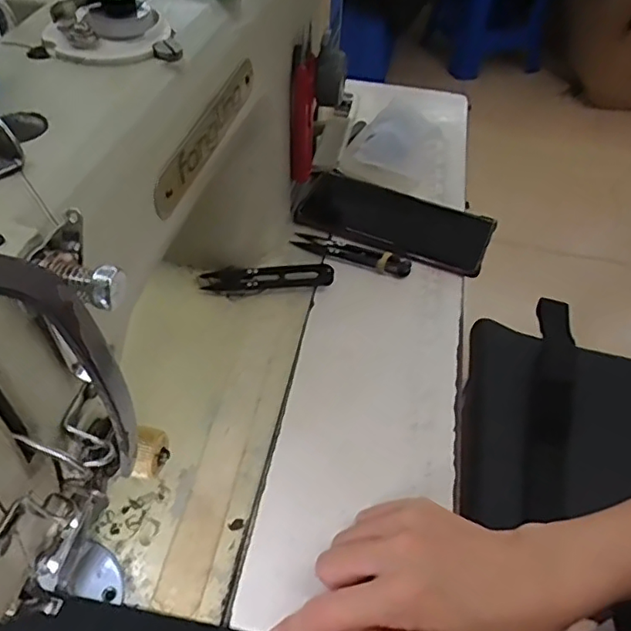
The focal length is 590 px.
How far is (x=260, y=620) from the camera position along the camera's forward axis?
30.9 centimetres

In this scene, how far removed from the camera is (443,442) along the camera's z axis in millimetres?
386

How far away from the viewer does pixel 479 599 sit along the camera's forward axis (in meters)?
0.274

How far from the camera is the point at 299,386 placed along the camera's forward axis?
407 millimetres

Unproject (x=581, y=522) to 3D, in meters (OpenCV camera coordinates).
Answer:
(0.143, 0.112, 0.322)

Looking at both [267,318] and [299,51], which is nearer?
[299,51]

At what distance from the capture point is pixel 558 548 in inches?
12.09

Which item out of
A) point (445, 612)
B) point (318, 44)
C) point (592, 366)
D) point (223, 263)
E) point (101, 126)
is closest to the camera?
point (101, 126)

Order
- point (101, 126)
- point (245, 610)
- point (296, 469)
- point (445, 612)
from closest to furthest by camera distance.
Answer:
1. point (101, 126)
2. point (445, 612)
3. point (245, 610)
4. point (296, 469)

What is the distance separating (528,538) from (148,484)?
0.706 feet

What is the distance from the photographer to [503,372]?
40.94 inches

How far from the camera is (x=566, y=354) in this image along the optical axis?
1.032 m

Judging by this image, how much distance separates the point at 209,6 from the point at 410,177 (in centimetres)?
30.0

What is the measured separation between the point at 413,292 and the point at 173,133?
27.5cm

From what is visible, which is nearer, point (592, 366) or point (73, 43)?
point (73, 43)

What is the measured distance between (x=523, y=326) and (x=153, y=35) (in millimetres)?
1973

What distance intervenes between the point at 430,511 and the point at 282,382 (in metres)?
0.144

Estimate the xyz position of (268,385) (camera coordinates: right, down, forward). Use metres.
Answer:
(-0.032, 0.048, 0.408)

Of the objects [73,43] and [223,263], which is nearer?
[73,43]

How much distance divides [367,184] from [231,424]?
27.5cm

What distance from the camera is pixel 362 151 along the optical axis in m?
0.553

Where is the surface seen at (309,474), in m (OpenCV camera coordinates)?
(-0.004, 0.097, 0.365)

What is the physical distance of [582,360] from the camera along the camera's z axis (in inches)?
40.73
